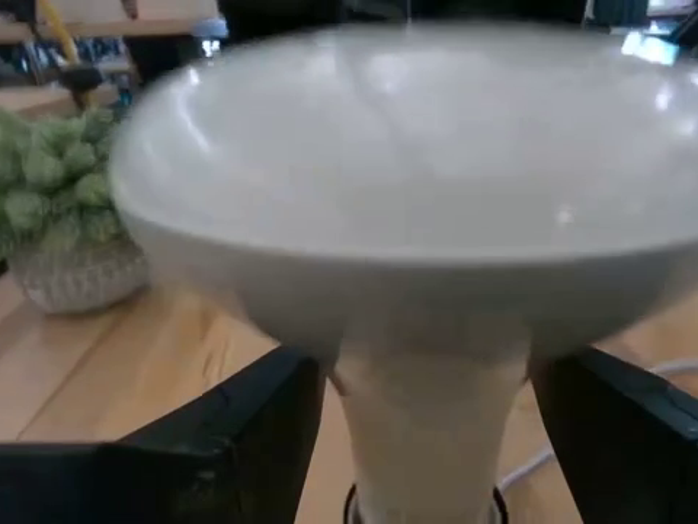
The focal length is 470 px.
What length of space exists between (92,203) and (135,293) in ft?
0.345

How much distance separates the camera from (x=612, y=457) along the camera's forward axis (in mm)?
71

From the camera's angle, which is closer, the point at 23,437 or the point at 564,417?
the point at 564,417

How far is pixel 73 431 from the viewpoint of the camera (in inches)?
10.54

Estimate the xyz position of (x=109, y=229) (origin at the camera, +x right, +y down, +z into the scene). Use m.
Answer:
(-0.164, -0.022, 0.340)

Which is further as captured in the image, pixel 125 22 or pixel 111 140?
pixel 125 22

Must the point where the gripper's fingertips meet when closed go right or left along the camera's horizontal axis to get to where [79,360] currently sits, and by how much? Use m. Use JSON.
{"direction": "left", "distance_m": 0.200}

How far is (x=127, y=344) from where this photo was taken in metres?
0.342

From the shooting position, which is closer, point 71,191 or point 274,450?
point 274,450

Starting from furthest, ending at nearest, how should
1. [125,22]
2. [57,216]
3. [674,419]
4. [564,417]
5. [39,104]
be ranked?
[125,22], [39,104], [57,216], [564,417], [674,419]

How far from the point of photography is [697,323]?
11.70 inches

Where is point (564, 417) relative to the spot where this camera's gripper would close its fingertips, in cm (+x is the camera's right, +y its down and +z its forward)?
(2.1, 1.0, -2.1)

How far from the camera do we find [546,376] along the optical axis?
0.094 meters

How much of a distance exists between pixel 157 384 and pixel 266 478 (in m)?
0.256

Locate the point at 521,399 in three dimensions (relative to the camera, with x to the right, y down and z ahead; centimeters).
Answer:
(9.7, 7.7, 25.5)

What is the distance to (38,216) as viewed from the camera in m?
0.317

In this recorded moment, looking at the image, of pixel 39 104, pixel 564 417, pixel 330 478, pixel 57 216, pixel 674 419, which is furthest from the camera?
pixel 39 104

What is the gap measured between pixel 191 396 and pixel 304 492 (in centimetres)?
10.3

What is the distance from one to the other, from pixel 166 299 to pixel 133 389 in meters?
0.113

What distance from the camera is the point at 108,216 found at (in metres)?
0.340

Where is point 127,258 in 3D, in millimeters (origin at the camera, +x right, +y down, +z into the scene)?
(-166, -3, 371)

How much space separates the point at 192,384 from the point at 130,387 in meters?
0.038

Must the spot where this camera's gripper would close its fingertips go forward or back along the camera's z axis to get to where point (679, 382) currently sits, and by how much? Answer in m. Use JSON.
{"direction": "forward", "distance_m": 0.144}

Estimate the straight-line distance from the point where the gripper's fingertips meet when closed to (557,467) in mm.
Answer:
152

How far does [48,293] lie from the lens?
35.7 centimetres

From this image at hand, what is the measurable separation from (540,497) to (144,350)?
26.4 cm

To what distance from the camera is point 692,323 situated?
29.8cm
